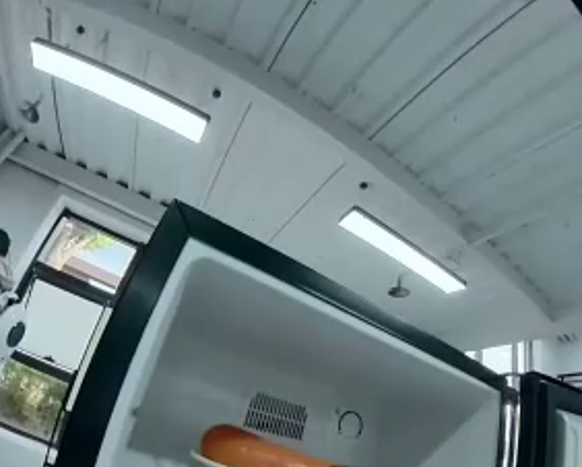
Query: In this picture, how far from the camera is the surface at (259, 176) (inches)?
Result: 94.0 inches.
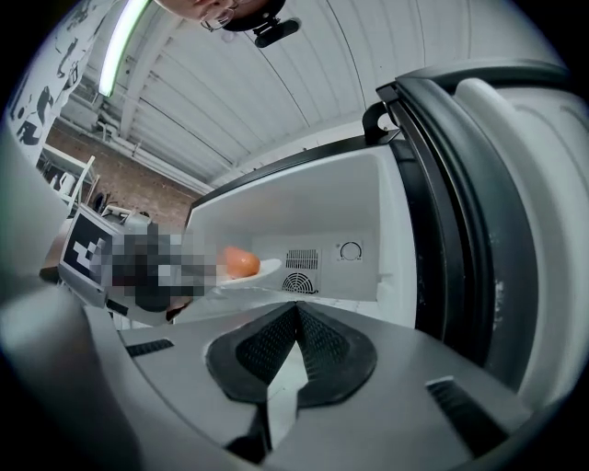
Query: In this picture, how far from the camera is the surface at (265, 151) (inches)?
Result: 67.1 inches.
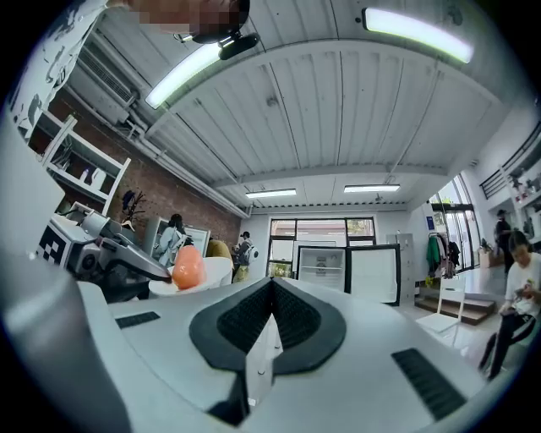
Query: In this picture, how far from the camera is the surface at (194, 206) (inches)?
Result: 106.1 inches.
